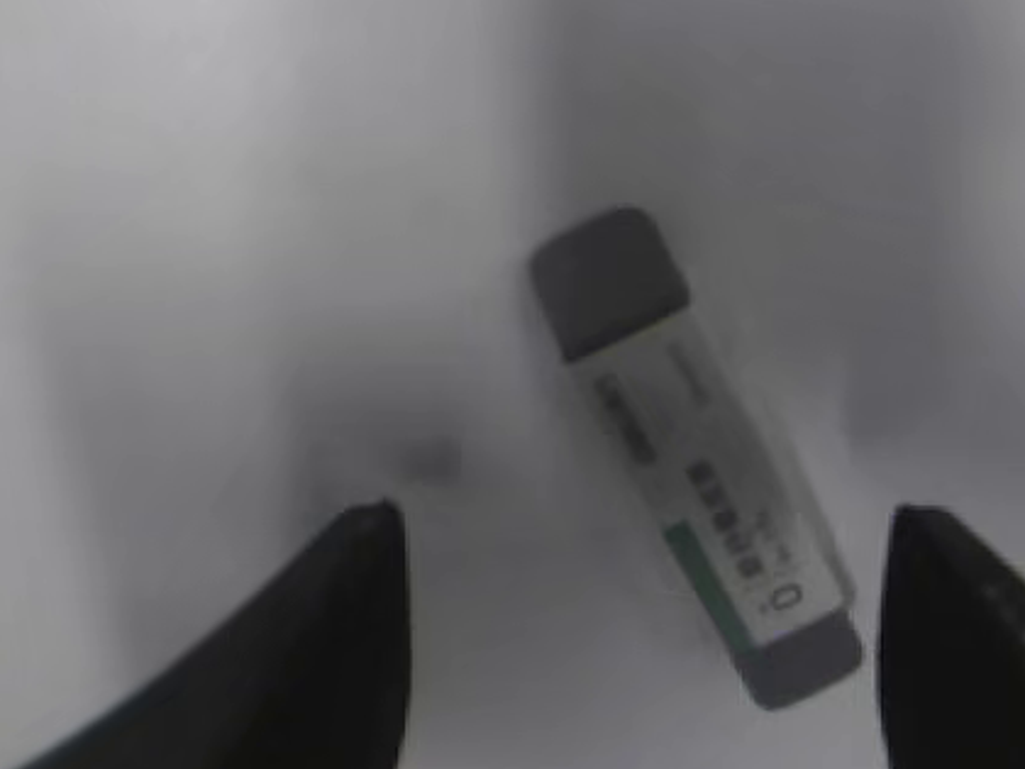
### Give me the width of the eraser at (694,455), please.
1.6 cm

